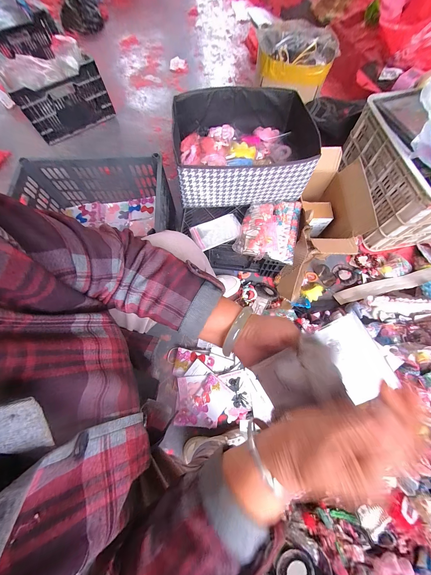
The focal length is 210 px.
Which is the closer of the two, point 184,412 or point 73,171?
point 184,412

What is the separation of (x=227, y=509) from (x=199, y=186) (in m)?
0.66

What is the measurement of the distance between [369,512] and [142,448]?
2.294 feet

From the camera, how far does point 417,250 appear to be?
888mm

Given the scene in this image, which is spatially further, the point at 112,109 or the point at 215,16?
the point at 215,16

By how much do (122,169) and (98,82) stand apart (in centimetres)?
76.9

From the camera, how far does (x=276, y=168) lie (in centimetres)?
57.0

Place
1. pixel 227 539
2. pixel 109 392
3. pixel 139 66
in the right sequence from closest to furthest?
1. pixel 227 539
2. pixel 109 392
3. pixel 139 66

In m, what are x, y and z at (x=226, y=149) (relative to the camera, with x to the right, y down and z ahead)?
(0.037, -0.462, 0.698)

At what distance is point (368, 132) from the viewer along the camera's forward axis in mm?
797

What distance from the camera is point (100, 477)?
18.3 centimetres

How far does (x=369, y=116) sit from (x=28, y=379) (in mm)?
1178

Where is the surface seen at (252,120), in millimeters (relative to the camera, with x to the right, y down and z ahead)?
(134, -612, 767)

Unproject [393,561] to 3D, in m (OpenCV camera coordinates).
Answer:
(0.443, 0.683, 0.521)

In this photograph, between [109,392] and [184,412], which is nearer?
[109,392]

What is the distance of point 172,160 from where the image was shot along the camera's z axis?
3.566 feet

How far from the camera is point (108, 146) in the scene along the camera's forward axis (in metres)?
1.21

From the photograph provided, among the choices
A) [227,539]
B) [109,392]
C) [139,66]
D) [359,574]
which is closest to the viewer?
[227,539]

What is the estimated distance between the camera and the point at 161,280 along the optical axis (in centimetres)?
27.8

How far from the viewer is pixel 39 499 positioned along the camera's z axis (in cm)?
14.6

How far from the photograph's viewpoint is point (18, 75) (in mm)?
1087

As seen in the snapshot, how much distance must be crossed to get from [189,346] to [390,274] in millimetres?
837

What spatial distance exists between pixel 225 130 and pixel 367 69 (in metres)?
0.95
